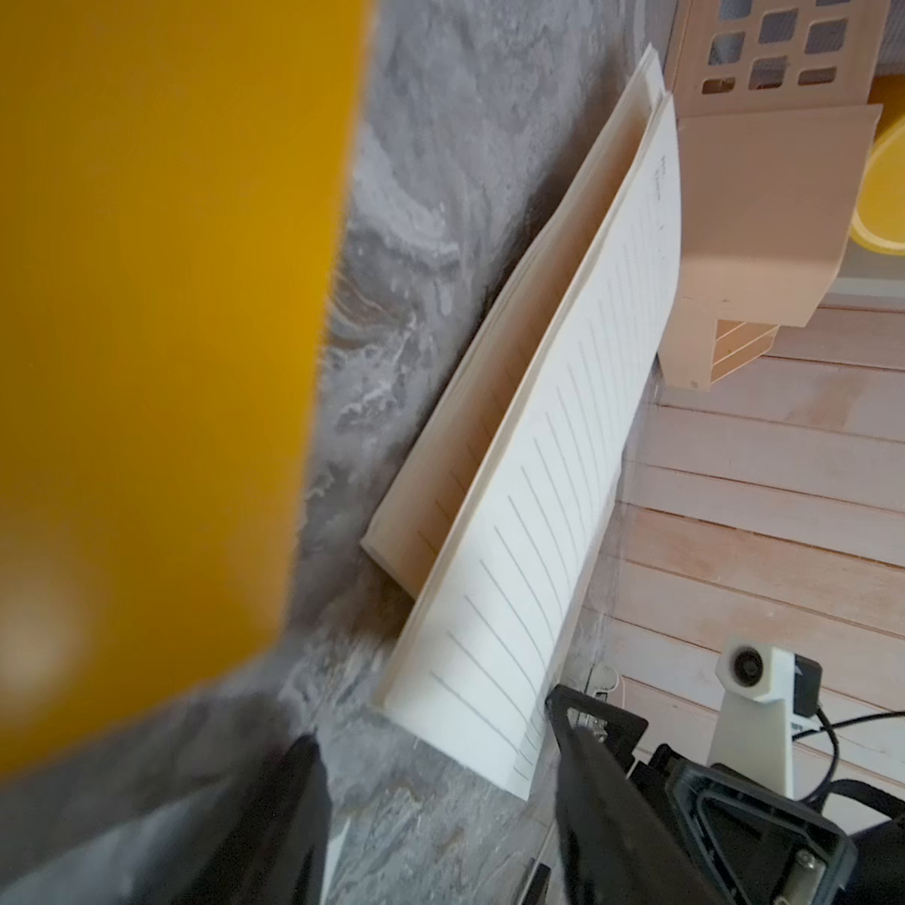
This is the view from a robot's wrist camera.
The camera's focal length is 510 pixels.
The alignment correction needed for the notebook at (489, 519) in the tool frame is 1.0 centimeters to the right and 2.8 centimeters up.
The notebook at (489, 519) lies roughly 4.3 centimeters from the fingertips.
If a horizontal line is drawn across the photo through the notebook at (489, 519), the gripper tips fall below it.
